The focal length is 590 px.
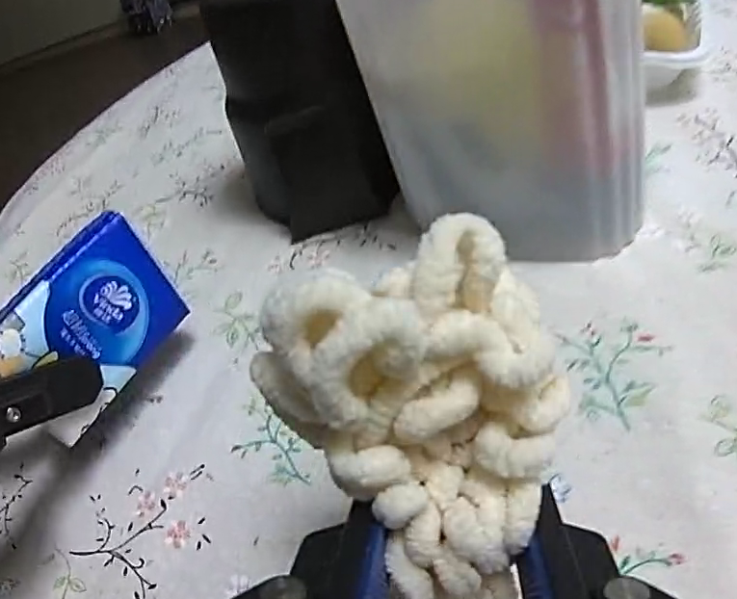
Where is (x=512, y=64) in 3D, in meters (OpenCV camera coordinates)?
(0.044, -0.076, 0.175)

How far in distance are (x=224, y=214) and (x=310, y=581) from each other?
0.252 m

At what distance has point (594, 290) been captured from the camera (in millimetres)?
210

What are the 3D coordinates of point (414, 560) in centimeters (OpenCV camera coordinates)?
(0.7, 4.6, 9.6)

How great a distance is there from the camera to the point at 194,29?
2.217m

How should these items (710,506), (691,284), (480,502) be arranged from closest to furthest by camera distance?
(480,502), (710,506), (691,284)

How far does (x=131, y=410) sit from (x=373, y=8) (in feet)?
0.595

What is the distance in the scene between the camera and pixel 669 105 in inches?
11.06

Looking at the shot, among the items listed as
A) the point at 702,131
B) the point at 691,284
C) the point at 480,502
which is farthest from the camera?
the point at 702,131

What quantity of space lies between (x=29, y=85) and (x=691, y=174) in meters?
3.282

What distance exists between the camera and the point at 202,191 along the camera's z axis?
1.088ft

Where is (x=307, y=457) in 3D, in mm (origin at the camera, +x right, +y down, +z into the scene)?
(-21, 53, 195)

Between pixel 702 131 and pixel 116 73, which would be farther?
pixel 116 73

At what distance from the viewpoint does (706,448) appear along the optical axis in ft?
0.512

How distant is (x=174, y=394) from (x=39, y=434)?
0.077m

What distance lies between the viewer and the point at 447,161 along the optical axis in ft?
0.705

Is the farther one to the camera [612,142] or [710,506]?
[612,142]

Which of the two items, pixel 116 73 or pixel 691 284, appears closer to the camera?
pixel 691 284

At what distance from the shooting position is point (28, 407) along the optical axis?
17.0 cm

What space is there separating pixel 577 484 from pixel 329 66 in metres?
0.186

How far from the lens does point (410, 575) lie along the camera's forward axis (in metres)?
0.098

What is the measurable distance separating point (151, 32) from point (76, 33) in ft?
2.551

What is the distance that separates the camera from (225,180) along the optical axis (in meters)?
0.332
